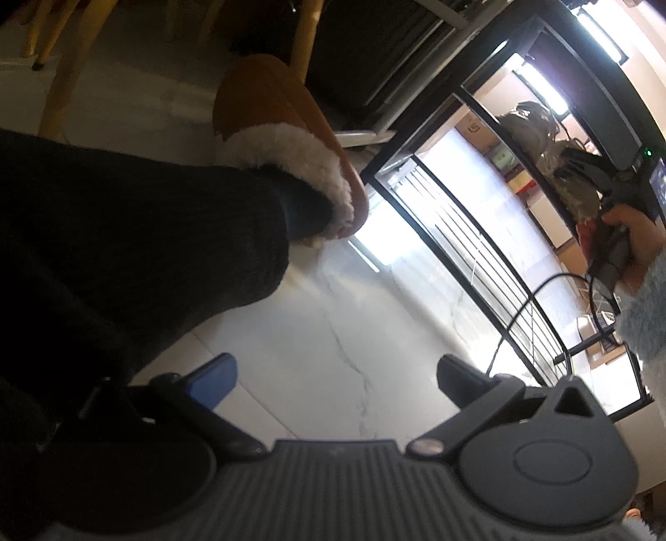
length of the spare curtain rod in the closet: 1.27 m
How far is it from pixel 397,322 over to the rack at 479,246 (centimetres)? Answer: 48.9 centimeters.
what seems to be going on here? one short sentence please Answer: someone seems to be sitting indoors and holding up a dark handheld device with a cable, while the camera looks down at the floor.
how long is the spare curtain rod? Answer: 1.27 m
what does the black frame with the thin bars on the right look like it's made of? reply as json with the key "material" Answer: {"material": "metal"}
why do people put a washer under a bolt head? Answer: it spreads the clamping load over a wider area and helps protect the surface.
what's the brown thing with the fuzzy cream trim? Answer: a fleece-lined slipper
